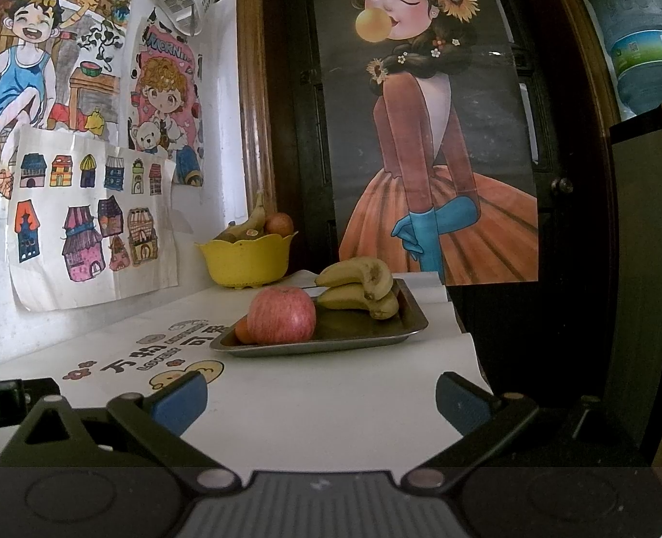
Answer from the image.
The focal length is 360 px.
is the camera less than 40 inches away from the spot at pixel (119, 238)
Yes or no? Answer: Yes
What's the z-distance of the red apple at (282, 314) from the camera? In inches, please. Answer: 12.4 inches
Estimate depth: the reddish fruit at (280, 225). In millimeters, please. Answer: 728 millimeters
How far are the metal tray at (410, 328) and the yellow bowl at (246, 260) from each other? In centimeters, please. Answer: 44.4 centimeters
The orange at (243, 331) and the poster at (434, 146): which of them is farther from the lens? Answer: The poster
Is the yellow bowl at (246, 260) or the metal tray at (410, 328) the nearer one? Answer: The metal tray
